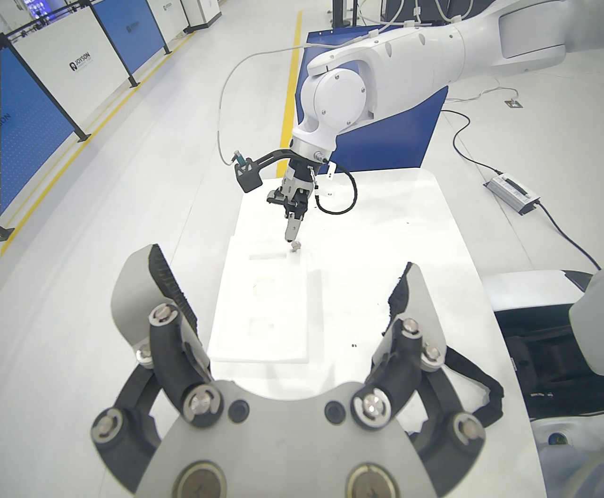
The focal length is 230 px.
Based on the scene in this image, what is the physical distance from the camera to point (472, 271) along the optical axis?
0.497 m

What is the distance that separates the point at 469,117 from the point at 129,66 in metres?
4.598

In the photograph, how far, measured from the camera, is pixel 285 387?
1.407 feet

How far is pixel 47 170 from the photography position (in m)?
2.313

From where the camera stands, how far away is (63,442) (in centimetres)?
91.8

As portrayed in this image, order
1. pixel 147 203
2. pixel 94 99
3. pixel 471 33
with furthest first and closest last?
pixel 94 99 → pixel 147 203 → pixel 471 33

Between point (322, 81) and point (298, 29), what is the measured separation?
15.818ft

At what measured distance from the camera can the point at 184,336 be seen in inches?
3.24

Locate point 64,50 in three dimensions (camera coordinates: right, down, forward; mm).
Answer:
(-2629, -2378, 2268)

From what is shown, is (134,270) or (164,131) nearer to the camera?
(134,270)

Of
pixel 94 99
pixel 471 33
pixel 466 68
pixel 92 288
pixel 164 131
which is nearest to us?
pixel 471 33

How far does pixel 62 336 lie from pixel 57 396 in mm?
335

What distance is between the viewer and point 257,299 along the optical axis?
50.4 centimetres

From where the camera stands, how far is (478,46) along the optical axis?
0.290 meters

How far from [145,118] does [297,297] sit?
324.3 cm

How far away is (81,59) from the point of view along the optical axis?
2.492 m

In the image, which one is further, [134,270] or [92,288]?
[92,288]

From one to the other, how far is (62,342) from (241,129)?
210.1 centimetres

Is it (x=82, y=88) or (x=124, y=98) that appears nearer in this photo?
(x=82, y=88)

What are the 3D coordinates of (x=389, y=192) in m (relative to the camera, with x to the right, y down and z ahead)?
(0.297, -0.180, 0.661)

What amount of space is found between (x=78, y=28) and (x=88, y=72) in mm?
518

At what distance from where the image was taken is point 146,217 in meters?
1.657

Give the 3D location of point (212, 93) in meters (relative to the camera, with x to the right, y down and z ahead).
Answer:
(-0.942, -1.954, 2.675)
